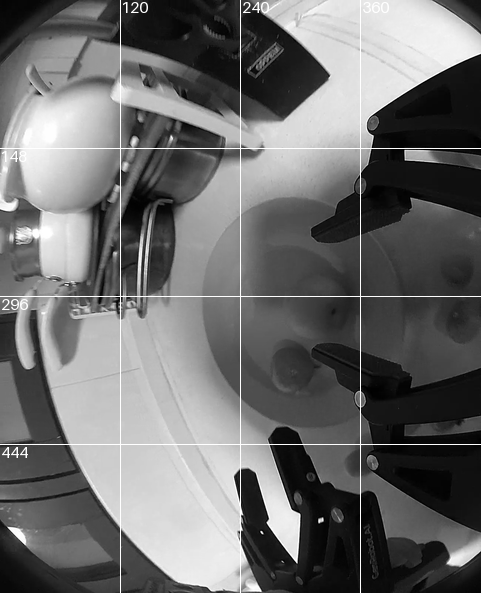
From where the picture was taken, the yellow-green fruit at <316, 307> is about 151mm away.
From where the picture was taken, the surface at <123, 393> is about 361mm away.
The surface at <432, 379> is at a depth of 132mm.
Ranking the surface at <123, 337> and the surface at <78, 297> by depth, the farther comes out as the surface at <123, 337>.
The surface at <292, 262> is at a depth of 207mm.
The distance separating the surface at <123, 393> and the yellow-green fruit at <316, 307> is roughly 410mm.
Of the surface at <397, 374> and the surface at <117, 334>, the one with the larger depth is the surface at <117, 334>.
